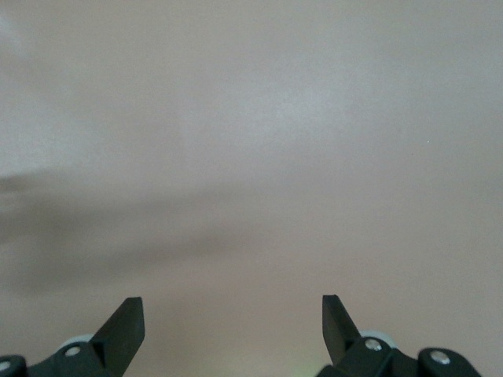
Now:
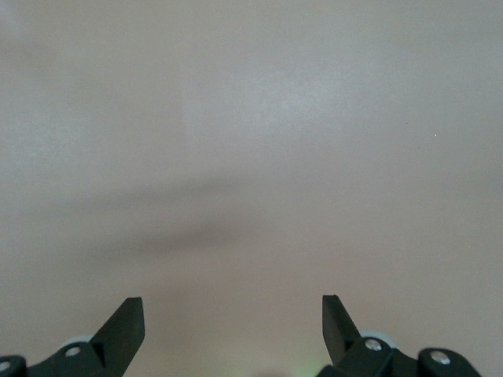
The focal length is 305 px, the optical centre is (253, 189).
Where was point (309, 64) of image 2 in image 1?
[302, 74]
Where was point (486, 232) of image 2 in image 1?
[481, 237]
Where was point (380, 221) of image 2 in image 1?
[375, 227]
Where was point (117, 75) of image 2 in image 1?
[116, 87]
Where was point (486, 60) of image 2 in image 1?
[474, 68]
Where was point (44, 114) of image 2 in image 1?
[45, 126]
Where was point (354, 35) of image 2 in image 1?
[345, 46]
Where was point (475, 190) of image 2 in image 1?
[468, 195]
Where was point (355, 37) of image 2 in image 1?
[346, 48]
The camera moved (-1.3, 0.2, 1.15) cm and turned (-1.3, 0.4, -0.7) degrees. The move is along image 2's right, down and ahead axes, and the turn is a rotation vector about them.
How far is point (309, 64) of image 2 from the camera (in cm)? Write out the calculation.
In image 1: (302, 74)
Lens distortion: small
Corrected for the turn = (302, 74) rotated by (1.3, -0.4, 0.7) degrees = (302, 67)
Shift in x = 302 − 309 = -7 px, too small to triangulate
Depth ≈ 57.9 cm
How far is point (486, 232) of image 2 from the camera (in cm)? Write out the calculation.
In image 1: (481, 237)
Lens distortion: small
Corrected for the turn = (481, 237) rotated by (1.3, -0.4, 0.7) degrees = (476, 232)
Shift in x = 476 − 486 = -10 px
Pixels from centre = 476 − 253 = 223 px
Depth = (focal length × move right − pixels from centre × move ahead) ÷ shift = (305 × (-1.3) − 223 × 1.15) ÷ (-10) = (-396.5 − 256.45) ÷ (-10) = -652.95 ÷ (-10) = 65.3 cm
